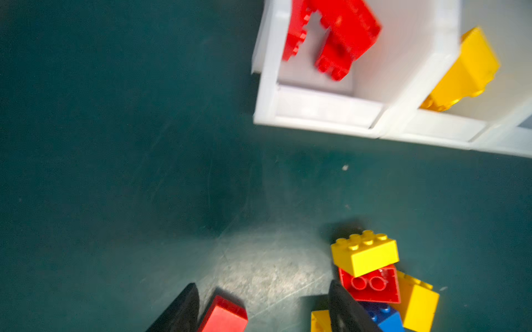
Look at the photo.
Pushing the yellow lego near column 363, row 254 from its left side in the image, would it travel toward the edge or the middle of the photo? Answer in JSON. Answer: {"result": "the edge"}
From the camera's view, which way should the gripper move to reach the blue lego near column 383, row 314: left or right? Answer in JSON. Answer: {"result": "right"}
